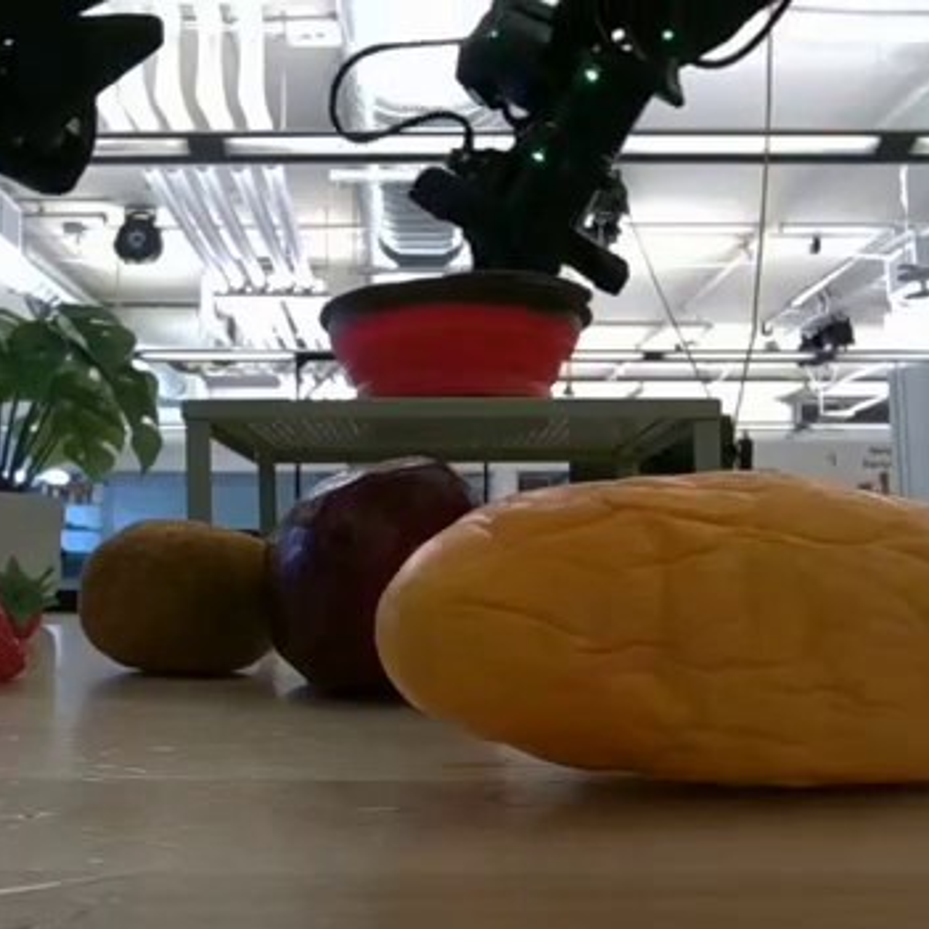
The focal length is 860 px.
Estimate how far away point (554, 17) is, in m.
0.591
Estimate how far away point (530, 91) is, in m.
0.594
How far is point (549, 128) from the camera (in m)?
0.571
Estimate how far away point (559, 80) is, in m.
0.592
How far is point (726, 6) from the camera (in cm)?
53.8
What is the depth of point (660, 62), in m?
0.540
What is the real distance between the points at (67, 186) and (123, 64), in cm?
8.8
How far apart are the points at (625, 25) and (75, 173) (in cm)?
35.7
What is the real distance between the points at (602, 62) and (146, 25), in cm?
31.5
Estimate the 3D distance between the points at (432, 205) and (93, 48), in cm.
24.6
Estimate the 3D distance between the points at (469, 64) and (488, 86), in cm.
2.0
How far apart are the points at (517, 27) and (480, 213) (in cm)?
15.1
